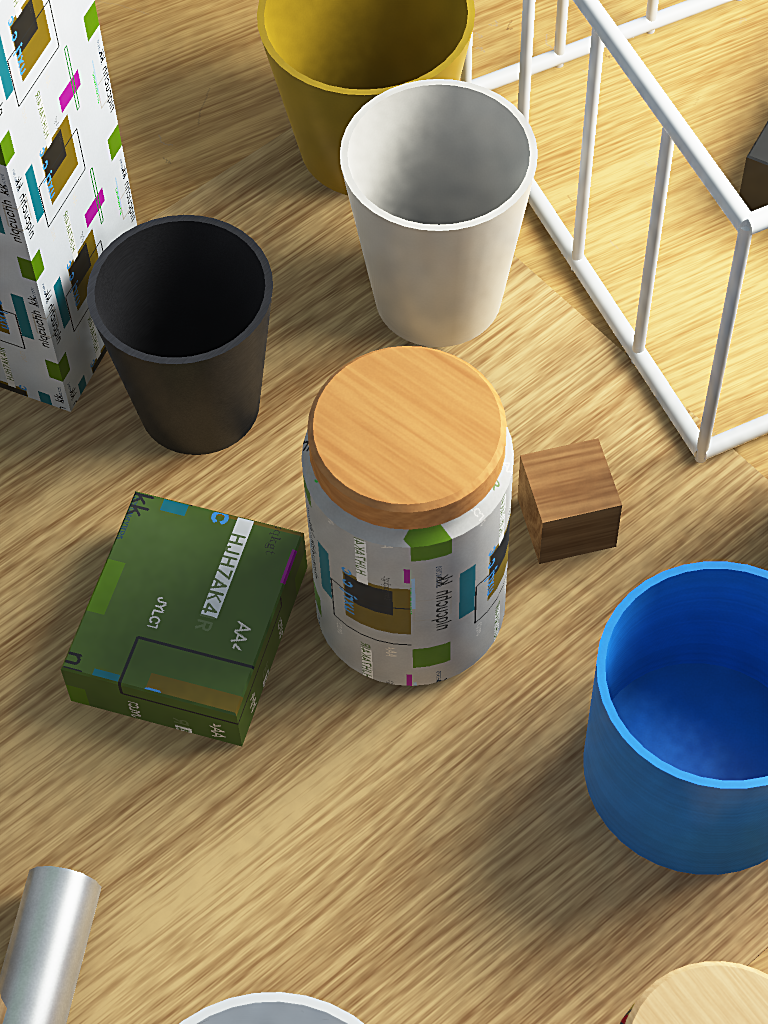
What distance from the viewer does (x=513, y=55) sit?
3.225 ft

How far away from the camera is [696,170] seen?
2.463ft

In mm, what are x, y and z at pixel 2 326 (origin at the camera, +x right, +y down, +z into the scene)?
(-152, -74, 846)

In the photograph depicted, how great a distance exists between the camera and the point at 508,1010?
748 millimetres

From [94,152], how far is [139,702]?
0.212 metres

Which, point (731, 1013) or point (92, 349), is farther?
point (92, 349)

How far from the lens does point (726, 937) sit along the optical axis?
76.1cm

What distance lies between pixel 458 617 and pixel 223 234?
0.601ft

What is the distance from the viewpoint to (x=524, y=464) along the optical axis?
828mm

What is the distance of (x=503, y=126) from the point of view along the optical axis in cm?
85.2

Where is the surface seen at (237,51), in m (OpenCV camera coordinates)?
(-0.068, -0.214, 0.988)

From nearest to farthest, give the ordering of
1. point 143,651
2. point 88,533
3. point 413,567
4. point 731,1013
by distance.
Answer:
point 731,1013 < point 413,567 < point 143,651 < point 88,533

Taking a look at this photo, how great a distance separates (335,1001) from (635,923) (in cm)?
11.1

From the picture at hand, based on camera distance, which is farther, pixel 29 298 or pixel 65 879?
pixel 29 298

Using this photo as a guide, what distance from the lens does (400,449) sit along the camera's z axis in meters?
0.716

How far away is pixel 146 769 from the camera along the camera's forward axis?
799 mm

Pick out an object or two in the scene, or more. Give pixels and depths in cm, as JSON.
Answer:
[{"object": "block", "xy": [569, 500], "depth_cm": 81.9}, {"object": "jar", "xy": [408, 513], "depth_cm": 70.6}]

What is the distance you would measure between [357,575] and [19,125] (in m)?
0.198
